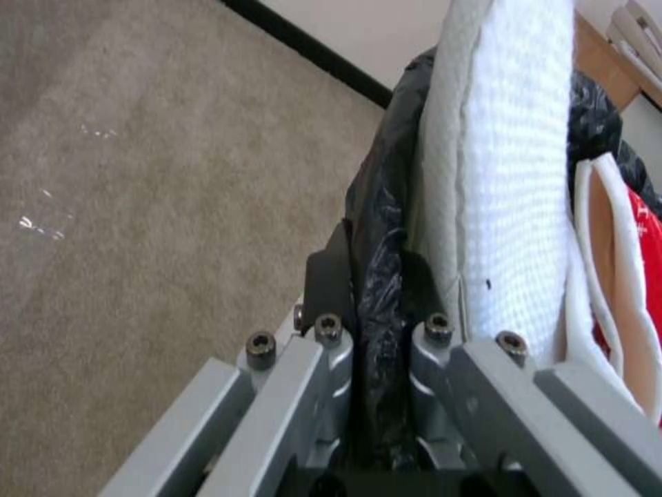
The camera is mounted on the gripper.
The spot at (80, 121) sits 52.0 centimeters from the camera.
The spot at (278, 24) sits 92.1 centimeters from the camera.
The spot at (269, 66) sits 85.8 centimeters from the camera.
The spot at (176, 285) sits 47.2 centimeters from the camera.
